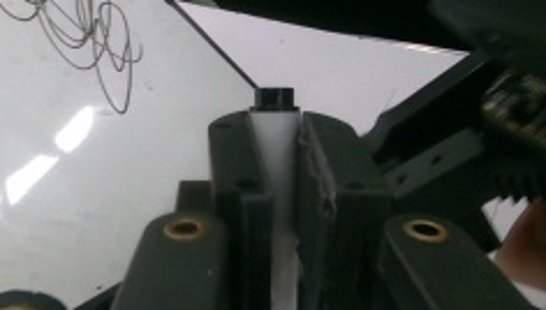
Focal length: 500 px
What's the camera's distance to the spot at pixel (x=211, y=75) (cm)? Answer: Maybe 27.0 cm.
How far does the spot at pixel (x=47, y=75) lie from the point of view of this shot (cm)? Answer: Roughly 21.7 cm from the viewpoint.
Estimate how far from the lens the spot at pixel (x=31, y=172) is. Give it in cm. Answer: It's roughly 19.7 cm from the lens.
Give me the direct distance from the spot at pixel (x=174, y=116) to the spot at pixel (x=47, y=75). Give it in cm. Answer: Looks like 6.0 cm.
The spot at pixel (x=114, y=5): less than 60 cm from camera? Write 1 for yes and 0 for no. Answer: 1
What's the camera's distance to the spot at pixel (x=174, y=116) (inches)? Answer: 9.7 in or so.
